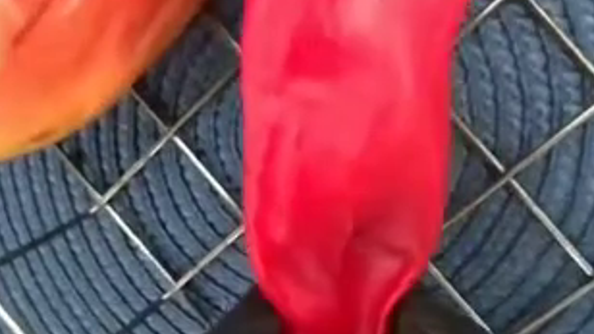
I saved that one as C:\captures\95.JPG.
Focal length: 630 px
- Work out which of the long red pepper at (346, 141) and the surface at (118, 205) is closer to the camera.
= long red pepper at (346, 141)
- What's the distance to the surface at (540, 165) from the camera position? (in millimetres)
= 131
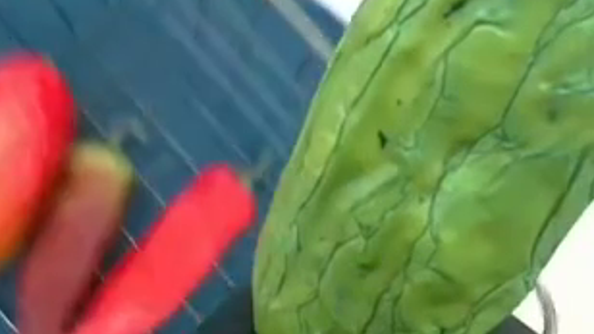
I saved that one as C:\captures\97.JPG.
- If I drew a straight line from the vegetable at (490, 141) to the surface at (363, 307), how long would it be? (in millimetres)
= 25
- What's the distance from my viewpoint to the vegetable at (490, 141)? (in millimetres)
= 69
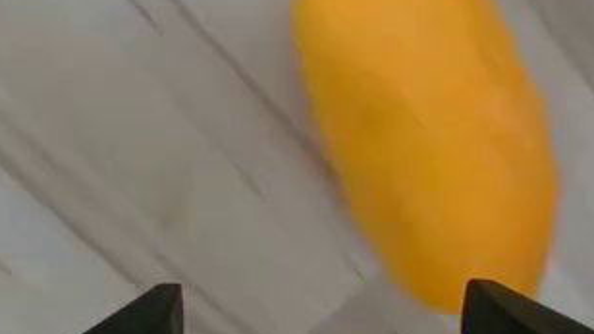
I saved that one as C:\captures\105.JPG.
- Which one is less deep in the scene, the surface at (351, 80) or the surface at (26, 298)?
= surface at (351, 80)
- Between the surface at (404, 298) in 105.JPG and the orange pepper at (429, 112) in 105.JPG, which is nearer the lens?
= orange pepper at (429, 112) in 105.JPG
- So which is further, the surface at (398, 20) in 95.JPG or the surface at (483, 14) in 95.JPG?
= surface at (483, 14) in 95.JPG
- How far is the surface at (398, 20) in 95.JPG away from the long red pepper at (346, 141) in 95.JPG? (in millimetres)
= 18
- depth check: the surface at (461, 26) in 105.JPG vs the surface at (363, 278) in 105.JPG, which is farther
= surface at (363, 278) in 105.JPG
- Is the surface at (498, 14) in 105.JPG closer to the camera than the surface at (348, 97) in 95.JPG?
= nope
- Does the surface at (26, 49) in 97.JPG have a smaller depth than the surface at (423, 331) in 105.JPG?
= nope
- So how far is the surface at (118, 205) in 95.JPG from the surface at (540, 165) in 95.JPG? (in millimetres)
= 100
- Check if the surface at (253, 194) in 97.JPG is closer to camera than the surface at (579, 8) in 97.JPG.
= nope
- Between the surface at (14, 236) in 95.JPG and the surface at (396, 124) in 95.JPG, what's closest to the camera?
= surface at (396, 124) in 95.JPG
